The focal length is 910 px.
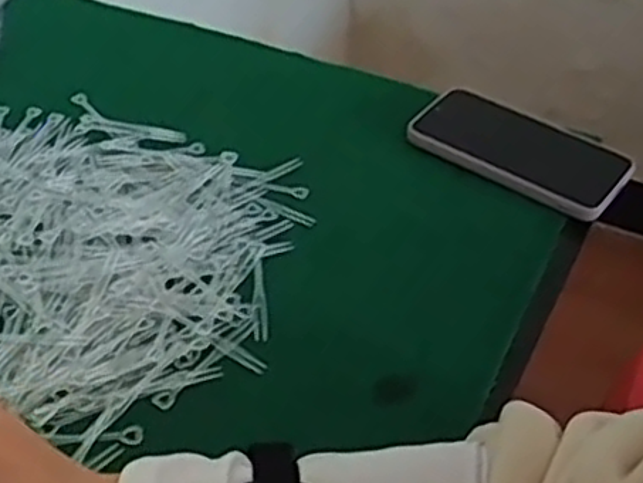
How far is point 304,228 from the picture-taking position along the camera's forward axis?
2.088 feet

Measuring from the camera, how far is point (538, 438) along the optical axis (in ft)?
1.400

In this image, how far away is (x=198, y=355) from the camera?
541mm

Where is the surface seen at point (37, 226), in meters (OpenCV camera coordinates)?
(-0.194, -0.010, 0.620)

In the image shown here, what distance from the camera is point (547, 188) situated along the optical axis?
2.103 ft

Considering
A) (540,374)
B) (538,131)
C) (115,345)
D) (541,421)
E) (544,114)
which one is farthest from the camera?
(544,114)

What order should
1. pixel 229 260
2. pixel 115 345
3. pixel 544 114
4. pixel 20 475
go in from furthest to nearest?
pixel 544 114 > pixel 229 260 > pixel 115 345 > pixel 20 475

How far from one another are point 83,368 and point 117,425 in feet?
0.150

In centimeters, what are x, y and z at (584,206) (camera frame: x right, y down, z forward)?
(17.9, -2.3, 63.0)

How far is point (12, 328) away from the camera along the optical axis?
1.819 ft

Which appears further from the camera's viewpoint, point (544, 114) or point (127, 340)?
point (544, 114)

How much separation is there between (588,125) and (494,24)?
0.900ft

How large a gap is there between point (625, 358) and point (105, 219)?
113.0cm

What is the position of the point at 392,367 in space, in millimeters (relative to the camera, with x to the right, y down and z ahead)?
(43, 77, 555)

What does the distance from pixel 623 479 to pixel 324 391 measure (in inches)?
8.51

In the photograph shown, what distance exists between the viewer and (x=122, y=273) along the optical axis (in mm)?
583

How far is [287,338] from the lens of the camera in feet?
1.838

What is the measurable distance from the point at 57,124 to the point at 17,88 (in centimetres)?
6.1

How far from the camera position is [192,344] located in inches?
21.57

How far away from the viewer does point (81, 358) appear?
1.761 feet

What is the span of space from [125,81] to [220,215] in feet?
0.621

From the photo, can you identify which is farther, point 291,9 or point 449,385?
point 291,9
